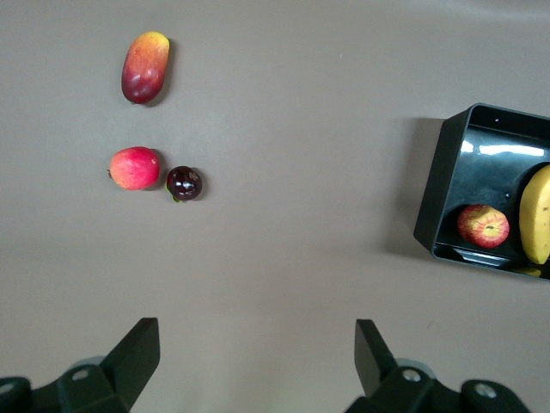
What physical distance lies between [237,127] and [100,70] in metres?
0.264

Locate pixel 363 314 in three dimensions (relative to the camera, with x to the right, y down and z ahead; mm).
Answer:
(166, 201, 642)

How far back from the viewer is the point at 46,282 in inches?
25.47

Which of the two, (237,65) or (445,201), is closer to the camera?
(445,201)

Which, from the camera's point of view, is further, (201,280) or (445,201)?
(201,280)

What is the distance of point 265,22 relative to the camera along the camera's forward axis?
1.879ft

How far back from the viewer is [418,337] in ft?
2.118

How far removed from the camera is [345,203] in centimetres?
61.2

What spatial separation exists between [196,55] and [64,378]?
0.583 m

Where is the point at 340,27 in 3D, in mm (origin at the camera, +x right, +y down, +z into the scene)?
(109, -314, 571)

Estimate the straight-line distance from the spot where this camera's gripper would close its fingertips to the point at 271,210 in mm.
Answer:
457

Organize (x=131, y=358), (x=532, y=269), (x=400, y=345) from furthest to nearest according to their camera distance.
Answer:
1. (x=400, y=345)
2. (x=532, y=269)
3. (x=131, y=358)

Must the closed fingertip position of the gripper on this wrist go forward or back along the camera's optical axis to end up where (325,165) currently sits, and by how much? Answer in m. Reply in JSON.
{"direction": "forward", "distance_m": 0.439}

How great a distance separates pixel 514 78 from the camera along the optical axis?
22.68 inches

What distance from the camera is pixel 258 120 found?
594mm

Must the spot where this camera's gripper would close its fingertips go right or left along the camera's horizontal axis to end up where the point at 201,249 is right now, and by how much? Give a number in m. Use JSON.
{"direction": "left", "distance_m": 0.134}

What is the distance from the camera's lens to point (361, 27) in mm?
570

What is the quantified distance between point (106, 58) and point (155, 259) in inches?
14.65

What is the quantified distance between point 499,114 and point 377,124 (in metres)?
0.184

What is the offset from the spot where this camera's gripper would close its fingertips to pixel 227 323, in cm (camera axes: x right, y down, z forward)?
(-8.8, 16.0, 48.6)

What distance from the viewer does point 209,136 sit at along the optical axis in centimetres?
60.0

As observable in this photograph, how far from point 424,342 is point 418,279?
129 mm

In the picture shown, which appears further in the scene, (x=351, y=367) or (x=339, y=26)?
(x=351, y=367)

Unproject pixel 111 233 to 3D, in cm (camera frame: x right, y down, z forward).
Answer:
(-31.6, 4.4, 63.0)

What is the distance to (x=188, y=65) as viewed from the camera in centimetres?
58.4

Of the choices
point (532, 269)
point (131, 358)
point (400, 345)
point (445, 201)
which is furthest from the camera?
point (400, 345)

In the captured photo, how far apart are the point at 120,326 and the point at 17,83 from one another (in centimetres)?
48.9
